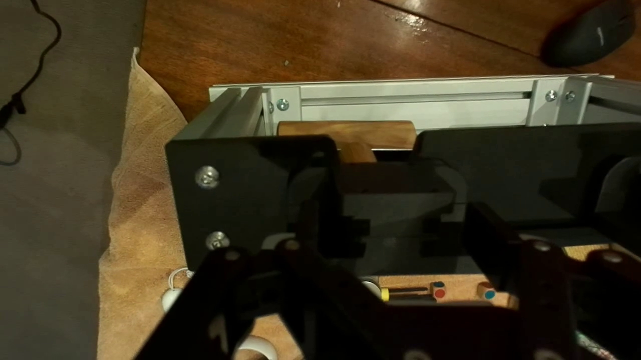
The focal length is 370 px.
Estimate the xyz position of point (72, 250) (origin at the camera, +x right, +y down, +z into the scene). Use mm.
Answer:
(-923, 255, 1353)

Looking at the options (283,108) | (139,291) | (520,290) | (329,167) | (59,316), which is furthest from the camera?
(59,316)

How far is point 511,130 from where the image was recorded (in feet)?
0.681

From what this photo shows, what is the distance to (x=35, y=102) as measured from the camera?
44.90 inches

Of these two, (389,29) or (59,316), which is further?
(59,316)

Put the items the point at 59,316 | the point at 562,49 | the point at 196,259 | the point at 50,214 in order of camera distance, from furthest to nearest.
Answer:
1. the point at 59,316
2. the point at 50,214
3. the point at 562,49
4. the point at 196,259

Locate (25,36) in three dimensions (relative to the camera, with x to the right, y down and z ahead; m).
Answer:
(-0.866, -0.424, 1.071)

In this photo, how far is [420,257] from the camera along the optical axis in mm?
172

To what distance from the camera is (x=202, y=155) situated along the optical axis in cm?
19.4

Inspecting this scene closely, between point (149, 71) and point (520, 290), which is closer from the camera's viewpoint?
point (520, 290)

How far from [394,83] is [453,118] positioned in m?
0.083

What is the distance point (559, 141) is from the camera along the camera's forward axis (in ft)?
0.692

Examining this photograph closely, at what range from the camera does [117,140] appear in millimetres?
1206

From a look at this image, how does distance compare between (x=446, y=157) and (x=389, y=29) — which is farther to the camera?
(x=389, y=29)

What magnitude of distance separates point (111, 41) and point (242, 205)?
1.150 meters

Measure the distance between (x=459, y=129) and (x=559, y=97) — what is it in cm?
30.5

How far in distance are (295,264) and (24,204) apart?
1.549 m

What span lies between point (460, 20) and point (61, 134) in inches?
49.40

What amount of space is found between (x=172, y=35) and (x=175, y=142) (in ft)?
0.916

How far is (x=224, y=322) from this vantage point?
0.092m

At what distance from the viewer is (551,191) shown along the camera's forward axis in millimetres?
222

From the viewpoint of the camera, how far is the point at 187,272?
1.645 ft

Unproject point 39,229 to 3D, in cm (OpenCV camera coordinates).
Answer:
(-101.2, 17.0, 131.1)
